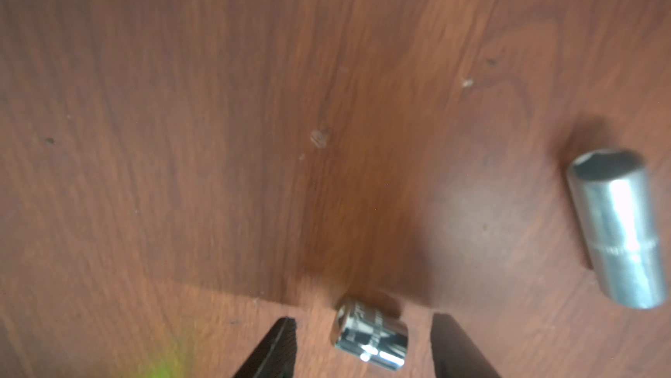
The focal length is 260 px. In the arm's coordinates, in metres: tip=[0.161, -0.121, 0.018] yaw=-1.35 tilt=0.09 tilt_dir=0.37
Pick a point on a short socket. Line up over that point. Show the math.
Short socket: pixel (371, 336)
Where the gripper would land: (367, 319)
Error right in the image: about 0.002 m
Error up in the image: about -0.006 m
Image right, in the arm's axes = (cos(yaw), sin(yaw)) = (cos(-1.35), sin(-1.35)) = (0.219, -0.976)
Image up, in the arm's axes = (-sin(yaw), cos(yaw)) = (0.976, 0.219)
Move = error right * image right + error up * image up = 0.002 * (0.219, -0.976) + (-0.006) * (0.976, 0.219) = (-0.005, -0.003) m
Goal = tip + move = (0.161, -0.121) + (-0.005, -0.003) = (0.156, -0.124) m
Length of the move = sqrt((-0.005)^2 + (-0.003)^2) = 0.006 m
Lined up before moving (within 0.02 m)? 0.006 < 0.02, so yes
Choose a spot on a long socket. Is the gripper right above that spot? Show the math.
Long socket: pixel (616, 226)
Where the gripper would land: (367, 319)
Error right in the image: about 0.072 m
Error up in the image: about 0.041 m
Image right, in the arm's axes = (cos(yaw), sin(yaw)) = (cos(-1.35), sin(-1.35)) = (0.219, -0.976)
Image up, in the arm's axes = (-sin(yaw), cos(yaw)) = (0.976, 0.219)
Move = error right * image right + error up * image up = 0.072 * (0.219, -0.976) + 0.041 * (0.976, 0.219) = (0.056, -0.061) m
Goal = tip + move = (0.161, -0.121) + (0.056, -0.061) = (0.217, -0.182) m
Length of the move = sqrt(0.056^2 + (-0.061)^2) = 0.083 m
Lined up (within 0.02 m)? 0.083 >= 0.02, so no
